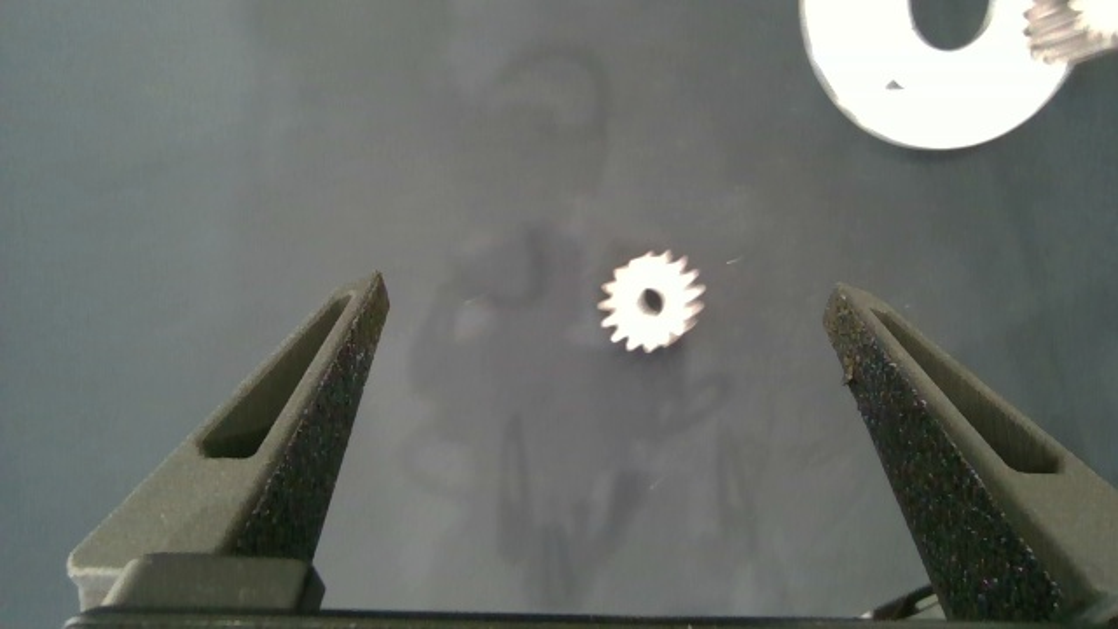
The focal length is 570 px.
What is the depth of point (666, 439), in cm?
29.0
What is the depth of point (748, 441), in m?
0.294
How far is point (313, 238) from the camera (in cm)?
26.2
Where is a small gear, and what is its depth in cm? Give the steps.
Position in the image: (654, 304)
Edge pixels: (629, 263), (675, 341)
Apparent span = √((675 - 629)² + (341 - 263)²) = 91 px
Physical span ≈ 4.2 cm
Distance from the camera = focal length · physical span / apparent span = 570 · 4.2 / 91 = 26.3 cm
